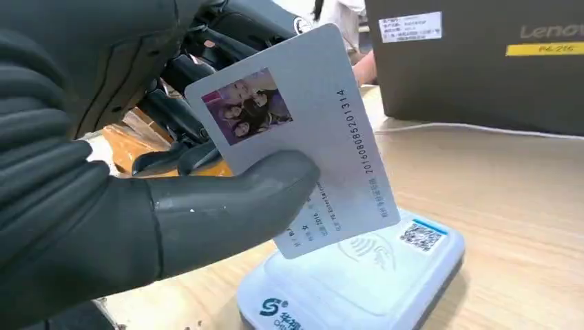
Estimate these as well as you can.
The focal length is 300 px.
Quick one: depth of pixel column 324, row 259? 18.2 cm.
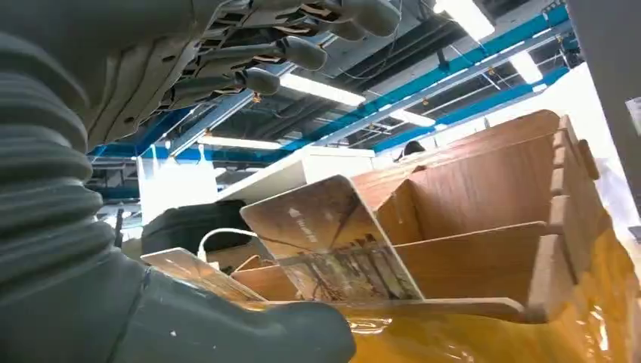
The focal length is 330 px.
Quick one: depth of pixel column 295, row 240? 10.3 cm.
